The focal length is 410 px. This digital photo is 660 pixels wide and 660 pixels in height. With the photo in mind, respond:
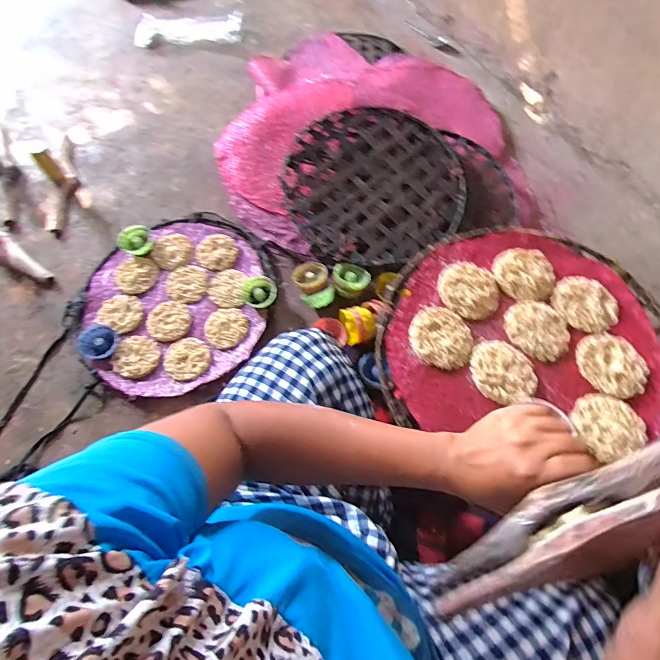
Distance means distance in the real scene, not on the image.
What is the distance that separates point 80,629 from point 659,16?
3.664ft

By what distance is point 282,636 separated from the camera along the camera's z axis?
0.805 feet

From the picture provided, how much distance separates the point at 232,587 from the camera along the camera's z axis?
24.3 centimetres

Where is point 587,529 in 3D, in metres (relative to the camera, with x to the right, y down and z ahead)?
(0.161, 0.125, 0.255)

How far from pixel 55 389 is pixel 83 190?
459 millimetres

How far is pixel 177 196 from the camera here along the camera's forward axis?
2.839 feet

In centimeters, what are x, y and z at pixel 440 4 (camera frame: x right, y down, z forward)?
(30.5, -89.5, 112.1)

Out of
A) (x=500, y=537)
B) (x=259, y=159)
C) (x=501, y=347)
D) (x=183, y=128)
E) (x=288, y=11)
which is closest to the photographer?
(x=500, y=537)

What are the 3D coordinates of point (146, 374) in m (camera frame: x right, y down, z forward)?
(-0.314, 0.076, 0.696)

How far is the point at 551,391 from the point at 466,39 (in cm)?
105.1

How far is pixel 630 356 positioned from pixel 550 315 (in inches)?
4.06

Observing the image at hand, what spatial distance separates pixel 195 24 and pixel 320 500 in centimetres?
125.5

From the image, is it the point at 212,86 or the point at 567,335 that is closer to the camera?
the point at 567,335

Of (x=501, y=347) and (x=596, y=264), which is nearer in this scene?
(x=501, y=347)

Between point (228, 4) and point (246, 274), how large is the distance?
893 millimetres

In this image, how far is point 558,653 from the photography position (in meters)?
0.40

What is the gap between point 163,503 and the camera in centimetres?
25.3

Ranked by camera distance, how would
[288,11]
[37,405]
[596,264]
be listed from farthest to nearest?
1. [288,11]
2. [37,405]
3. [596,264]

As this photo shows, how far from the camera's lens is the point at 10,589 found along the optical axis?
0.17 m

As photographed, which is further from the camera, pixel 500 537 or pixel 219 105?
pixel 219 105

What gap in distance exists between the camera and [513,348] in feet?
1.66

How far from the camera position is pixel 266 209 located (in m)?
0.84

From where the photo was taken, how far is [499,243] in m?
0.57
